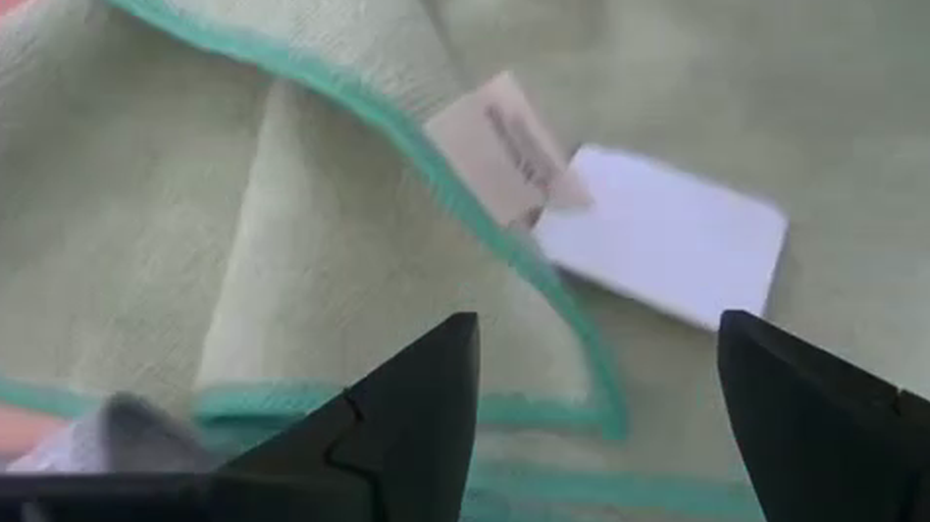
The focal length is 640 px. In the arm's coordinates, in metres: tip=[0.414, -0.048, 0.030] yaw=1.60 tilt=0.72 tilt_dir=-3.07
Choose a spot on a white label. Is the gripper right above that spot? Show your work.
White label: pixel (670, 238)
Spot straight below the gripper: (598, 373)
Offset right in the image ≈ 0.017 m
Offset up in the image ≈ 0.030 m
Image right, in the arm's axes = (cos(yaw), sin(yaw)) = (cos(1.60), sin(1.60)) = (-0.029, 1.000)
Image up, in the arm's axes = (-sin(yaw), cos(yaw)) = (-1.000, -0.029)
Move = offset right · image right + offset up · image up = 0.017 · (-0.029, 1.000) + 0.030 · (-1.000, -0.029) = (-0.030, 0.016) m
Target = tip + move = (0.414, -0.048) + (-0.030, 0.016) = (0.384, -0.032) m
Length of the move = √((-0.030)² + 0.016²) = 0.034 m
Lined up (within 0.02 m)? 0.034 ≥ 0.02, so no
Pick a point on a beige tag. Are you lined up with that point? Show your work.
Beige tag: pixel (511, 150)
Spot straight below the gripper: (598, 373)
Offset right in the image ≈ -0.020 m
Offset up in the image ≈ 0.052 m
Image right, in the arm's axes = (cos(yaw), sin(yaw)) = (cos(1.60), sin(1.60)) = (-0.029, 1.000)
Image up, in the arm's axes = (-sin(yaw), cos(yaw)) = (-1.000, -0.029)
Move = offset right · image right + offset up · image up = -0.020 · (-0.029, 1.000) + 0.052 · (-1.000, -0.029) = (-0.051, -0.022) m
Target = tip + move = (0.414, -0.048) + (-0.051, -0.022) = (0.363, -0.070) m
Length of the move = √((-0.051)² + (-0.022)²) = 0.056 m
Lined up (within 0.02 m)? 0.056 ≥ 0.02, so no
